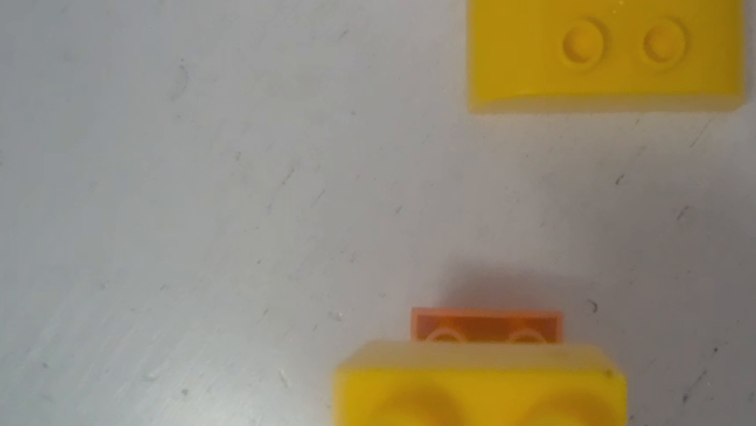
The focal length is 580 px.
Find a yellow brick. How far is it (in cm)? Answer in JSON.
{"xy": [607, 15], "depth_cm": 11.5}
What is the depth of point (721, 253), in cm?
13.0
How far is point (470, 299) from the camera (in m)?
0.13
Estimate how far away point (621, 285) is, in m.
0.13
